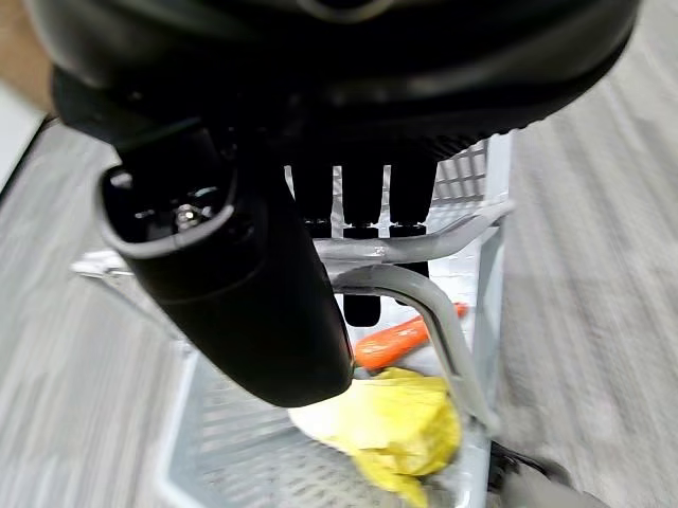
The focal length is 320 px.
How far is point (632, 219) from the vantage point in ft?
1.840

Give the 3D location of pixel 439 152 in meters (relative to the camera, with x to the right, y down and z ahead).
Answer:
(0.026, -0.028, 0.081)

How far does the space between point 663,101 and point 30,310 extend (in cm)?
202.6

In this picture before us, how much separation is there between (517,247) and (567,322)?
158 mm

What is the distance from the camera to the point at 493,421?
22.3cm

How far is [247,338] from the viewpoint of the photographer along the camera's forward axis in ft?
0.231

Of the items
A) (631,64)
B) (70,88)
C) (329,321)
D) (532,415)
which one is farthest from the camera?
(631,64)

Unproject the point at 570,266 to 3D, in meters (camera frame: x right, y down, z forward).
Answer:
(0.412, 0.004, 0.566)

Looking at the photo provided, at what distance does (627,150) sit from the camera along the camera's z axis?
2.016ft

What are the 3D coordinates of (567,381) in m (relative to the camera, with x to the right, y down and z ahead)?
(0.355, 0.182, 0.494)

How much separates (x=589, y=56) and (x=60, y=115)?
0.094 m

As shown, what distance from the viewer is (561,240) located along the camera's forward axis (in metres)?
0.589

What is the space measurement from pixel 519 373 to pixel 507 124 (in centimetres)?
56.6

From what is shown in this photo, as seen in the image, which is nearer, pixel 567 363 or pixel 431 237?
pixel 431 237

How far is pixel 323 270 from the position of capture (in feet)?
0.270

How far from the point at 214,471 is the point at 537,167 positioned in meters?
0.766

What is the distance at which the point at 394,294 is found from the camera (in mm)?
114

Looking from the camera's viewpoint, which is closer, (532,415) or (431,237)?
(431,237)

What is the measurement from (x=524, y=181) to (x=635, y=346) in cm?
35.7

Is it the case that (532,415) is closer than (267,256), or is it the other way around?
(267,256)

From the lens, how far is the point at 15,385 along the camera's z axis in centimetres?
106.7

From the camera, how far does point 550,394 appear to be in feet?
1.625

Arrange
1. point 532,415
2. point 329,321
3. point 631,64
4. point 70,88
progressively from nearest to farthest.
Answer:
point 70,88
point 329,321
point 532,415
point 631,64
